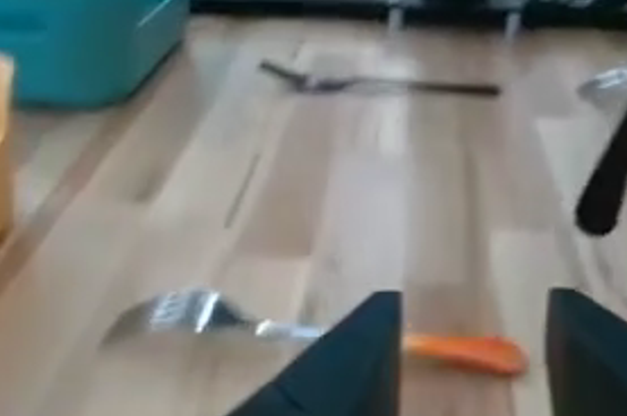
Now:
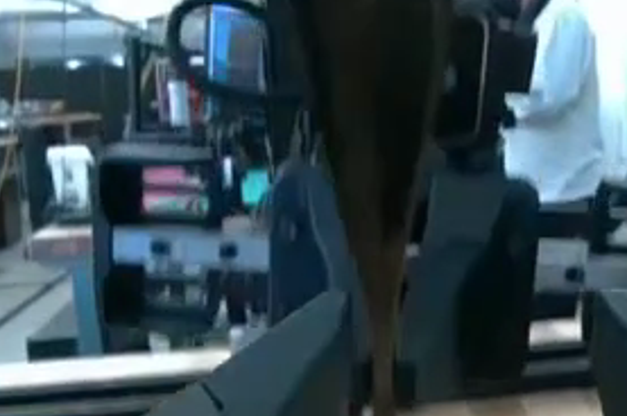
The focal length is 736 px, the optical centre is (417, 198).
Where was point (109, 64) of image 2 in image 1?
out of view
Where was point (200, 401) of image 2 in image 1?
on the gripper
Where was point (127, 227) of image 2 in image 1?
moved
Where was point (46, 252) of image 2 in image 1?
out of view
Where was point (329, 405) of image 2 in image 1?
on the gripper
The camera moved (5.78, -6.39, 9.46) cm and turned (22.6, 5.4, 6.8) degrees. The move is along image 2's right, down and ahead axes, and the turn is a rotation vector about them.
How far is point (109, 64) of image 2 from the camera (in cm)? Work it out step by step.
Same point in image 1: out of view, so can't triangulate
Depth by eye ~ 514.2 cm
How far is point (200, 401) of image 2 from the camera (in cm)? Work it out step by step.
Same point in image 1: it moves with the camera, so can't triangulate
Depth by eye ~ 6.9 cm
